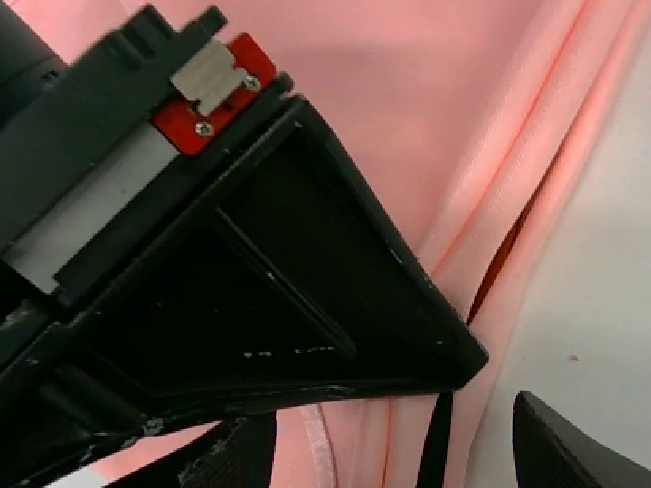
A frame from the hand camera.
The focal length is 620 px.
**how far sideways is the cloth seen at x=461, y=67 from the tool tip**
right 0.8 in

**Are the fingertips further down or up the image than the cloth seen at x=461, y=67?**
down

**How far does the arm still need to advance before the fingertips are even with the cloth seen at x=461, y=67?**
3.4 in

